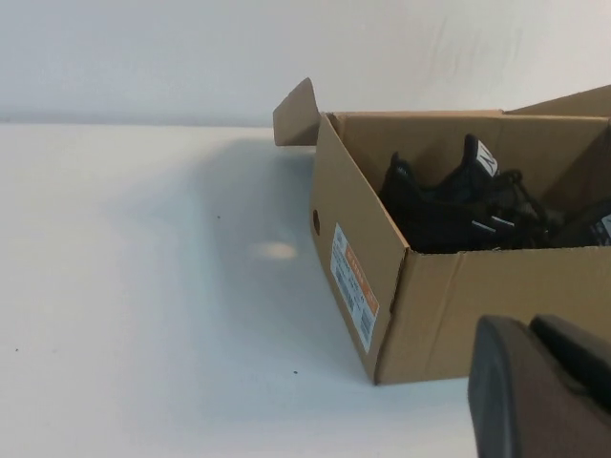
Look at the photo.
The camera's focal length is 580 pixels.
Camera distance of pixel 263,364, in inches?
17.5
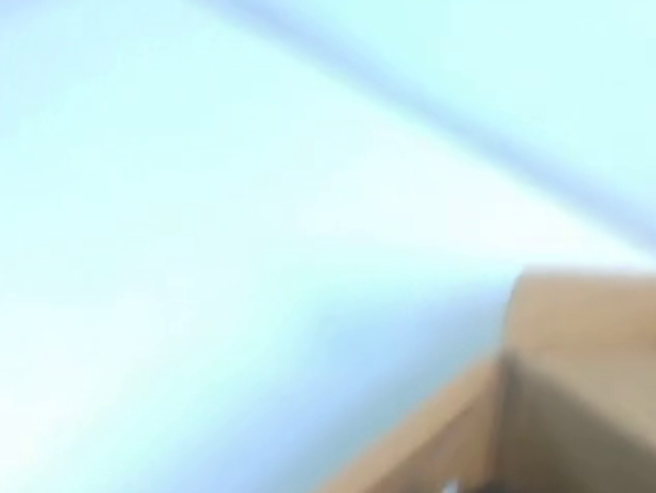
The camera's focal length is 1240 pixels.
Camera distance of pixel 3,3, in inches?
43.9
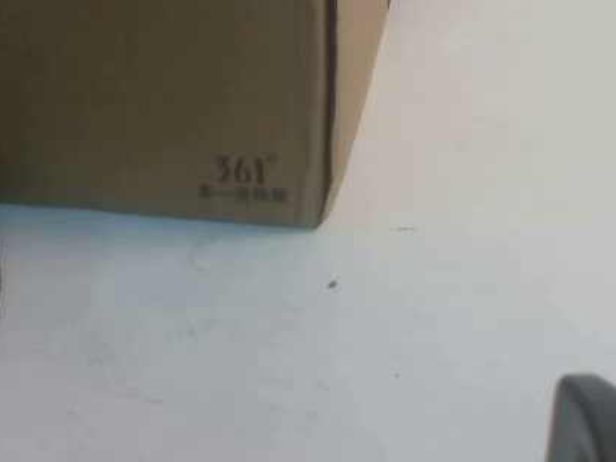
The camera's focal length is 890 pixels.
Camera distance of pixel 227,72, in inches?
13.5
